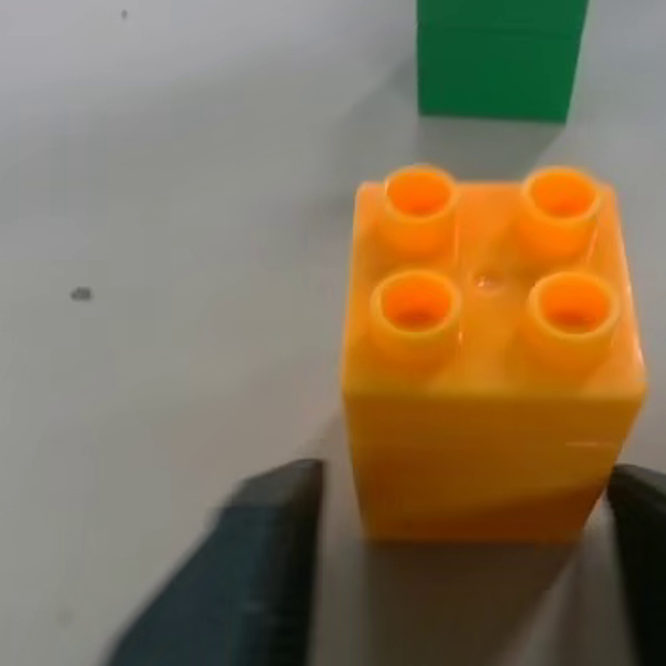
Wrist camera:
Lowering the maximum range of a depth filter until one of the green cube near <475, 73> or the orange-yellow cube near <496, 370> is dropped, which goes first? the green cube
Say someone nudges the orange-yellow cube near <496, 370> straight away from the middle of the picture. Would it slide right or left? right
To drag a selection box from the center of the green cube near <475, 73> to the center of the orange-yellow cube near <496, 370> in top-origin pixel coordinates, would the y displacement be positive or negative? positive
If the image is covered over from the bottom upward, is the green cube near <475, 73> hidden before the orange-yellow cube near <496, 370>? no
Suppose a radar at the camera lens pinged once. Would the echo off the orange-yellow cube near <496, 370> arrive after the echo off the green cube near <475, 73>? no
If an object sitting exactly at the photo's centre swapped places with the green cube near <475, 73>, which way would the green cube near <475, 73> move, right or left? left
